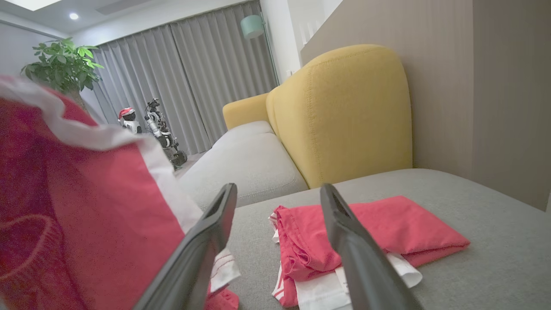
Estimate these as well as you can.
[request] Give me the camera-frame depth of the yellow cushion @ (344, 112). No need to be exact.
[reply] 0.6 m
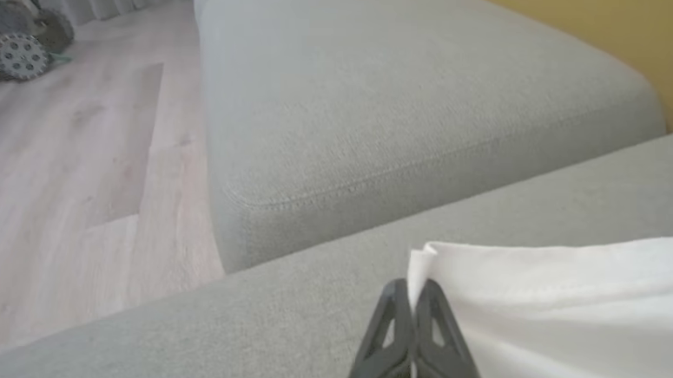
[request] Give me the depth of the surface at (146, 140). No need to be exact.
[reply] 1.5 m
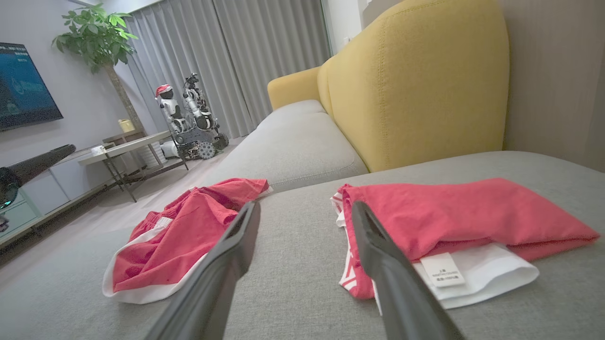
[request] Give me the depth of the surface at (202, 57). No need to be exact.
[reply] 3.4 m
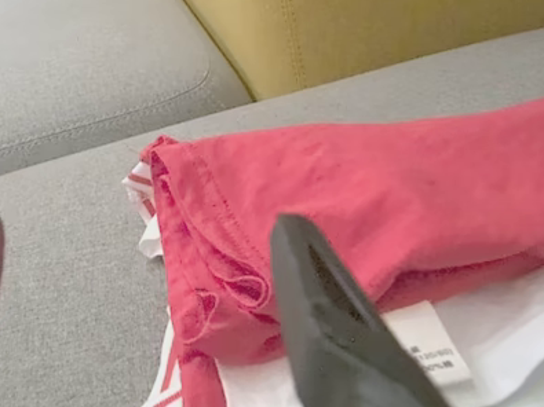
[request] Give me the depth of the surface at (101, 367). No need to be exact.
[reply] 0.3 m
